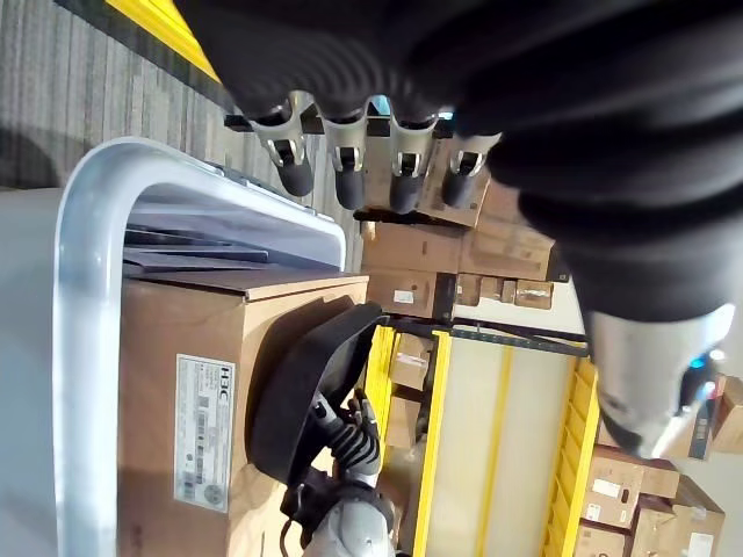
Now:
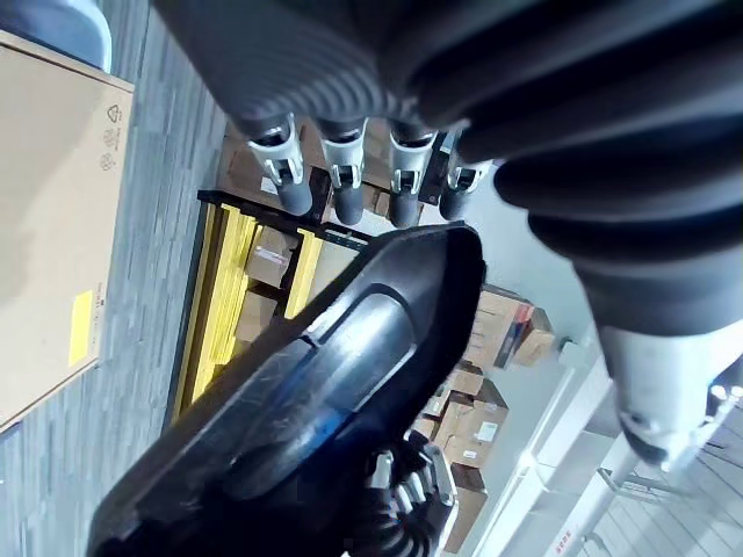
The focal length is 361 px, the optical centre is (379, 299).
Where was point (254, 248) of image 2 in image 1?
[395, 355]
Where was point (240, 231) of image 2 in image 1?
[382, 341]
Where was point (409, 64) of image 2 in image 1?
on the gripper
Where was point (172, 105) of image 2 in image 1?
hidden
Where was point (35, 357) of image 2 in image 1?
hidden
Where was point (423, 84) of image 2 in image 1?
on the gripper
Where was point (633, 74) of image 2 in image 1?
on the gripper
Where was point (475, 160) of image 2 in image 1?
on the gripper
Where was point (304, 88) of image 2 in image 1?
on the gripper
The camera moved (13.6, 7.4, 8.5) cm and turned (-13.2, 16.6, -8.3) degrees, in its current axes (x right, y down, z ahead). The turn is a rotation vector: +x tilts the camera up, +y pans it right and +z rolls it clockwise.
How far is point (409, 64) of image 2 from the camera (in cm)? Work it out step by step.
In image 1: it moves with the camera, so can't triangulate
Depth: about 6.2 cm
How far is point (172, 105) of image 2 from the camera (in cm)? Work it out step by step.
In image 1: hidden, so can't triangulate
Depth: about 109.8 cm
